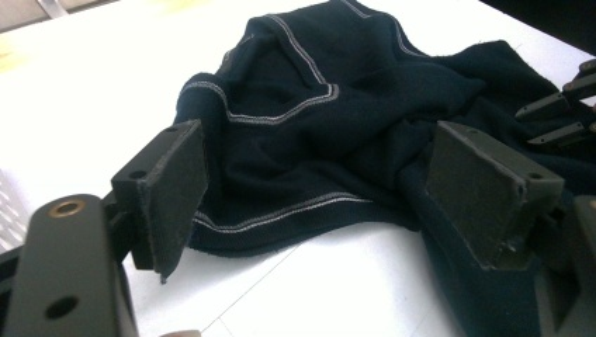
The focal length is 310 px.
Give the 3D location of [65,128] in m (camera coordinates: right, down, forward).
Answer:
(-0.193, -0.033, 0.252)

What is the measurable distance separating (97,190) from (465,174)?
23.9 centimetres

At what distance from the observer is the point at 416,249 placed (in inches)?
9.08

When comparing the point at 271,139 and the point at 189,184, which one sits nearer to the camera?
the point at 189,184

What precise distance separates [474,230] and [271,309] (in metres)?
0.145

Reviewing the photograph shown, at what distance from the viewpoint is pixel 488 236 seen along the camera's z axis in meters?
0.083

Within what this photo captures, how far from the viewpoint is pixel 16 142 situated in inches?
9.39

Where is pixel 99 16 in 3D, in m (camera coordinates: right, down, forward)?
(-0.244, -0.188, 0.372)

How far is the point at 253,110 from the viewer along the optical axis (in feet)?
0.882

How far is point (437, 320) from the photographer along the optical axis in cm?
20.3

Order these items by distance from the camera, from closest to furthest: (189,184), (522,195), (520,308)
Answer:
1. (522,195)
2. (189,184)
3. (520,308)

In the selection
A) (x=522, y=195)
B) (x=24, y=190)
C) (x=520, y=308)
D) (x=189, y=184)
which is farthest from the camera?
(x=24, y=190)

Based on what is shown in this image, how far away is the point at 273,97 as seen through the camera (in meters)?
0.278

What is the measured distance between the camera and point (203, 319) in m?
0.185

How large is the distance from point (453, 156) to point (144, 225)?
0.299ft

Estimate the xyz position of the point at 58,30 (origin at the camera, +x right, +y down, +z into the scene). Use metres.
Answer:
(-0.275, -0.159, 0.349)

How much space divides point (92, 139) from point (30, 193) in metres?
0.057

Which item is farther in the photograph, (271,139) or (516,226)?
(271,139)

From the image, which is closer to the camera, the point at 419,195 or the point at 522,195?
the point at 522,195

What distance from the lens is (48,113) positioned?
0.850 feet

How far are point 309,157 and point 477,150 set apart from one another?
0.170 metres

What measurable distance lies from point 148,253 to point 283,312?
0.458 feet

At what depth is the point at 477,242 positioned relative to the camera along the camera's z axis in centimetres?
8.7
